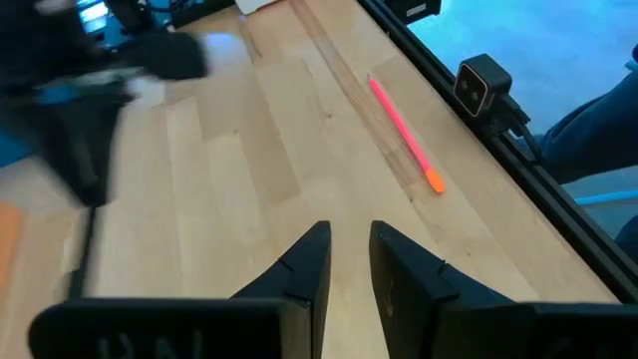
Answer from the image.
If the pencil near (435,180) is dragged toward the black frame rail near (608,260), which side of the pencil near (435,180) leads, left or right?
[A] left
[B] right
B
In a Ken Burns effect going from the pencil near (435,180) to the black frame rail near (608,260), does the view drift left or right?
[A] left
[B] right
B
